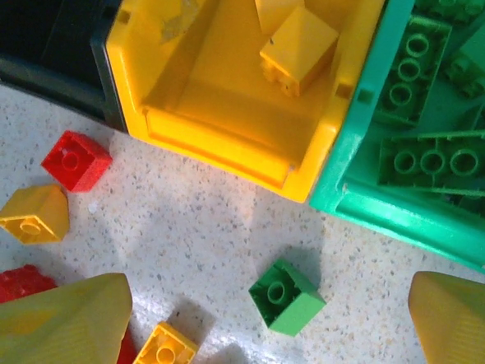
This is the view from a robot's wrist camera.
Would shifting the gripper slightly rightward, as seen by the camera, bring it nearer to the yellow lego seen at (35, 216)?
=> no
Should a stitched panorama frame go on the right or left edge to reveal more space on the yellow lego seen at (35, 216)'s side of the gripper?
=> left
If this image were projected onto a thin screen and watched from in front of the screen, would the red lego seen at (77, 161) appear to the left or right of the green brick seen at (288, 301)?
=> left
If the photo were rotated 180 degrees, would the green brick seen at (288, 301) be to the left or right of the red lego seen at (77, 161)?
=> left
